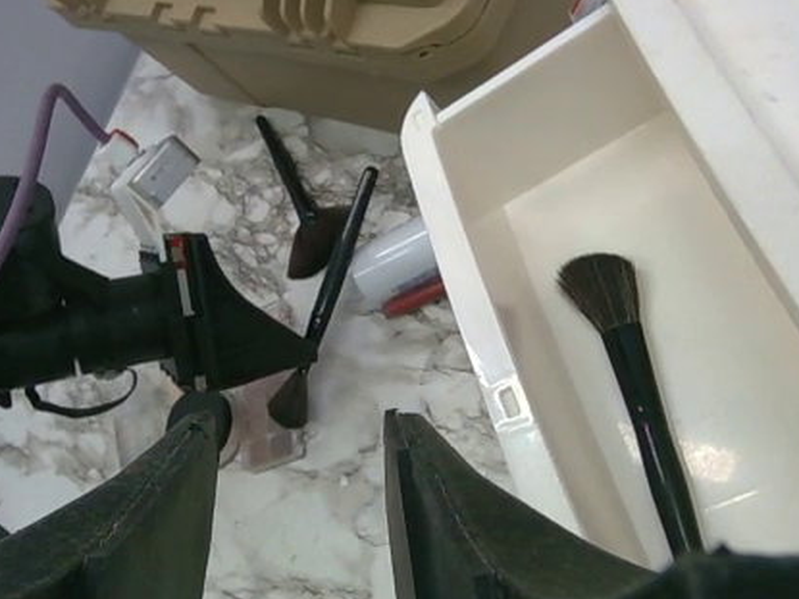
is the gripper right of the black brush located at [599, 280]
nope
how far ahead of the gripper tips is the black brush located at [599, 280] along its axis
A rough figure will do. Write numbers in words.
one hundred seventeen millimetres
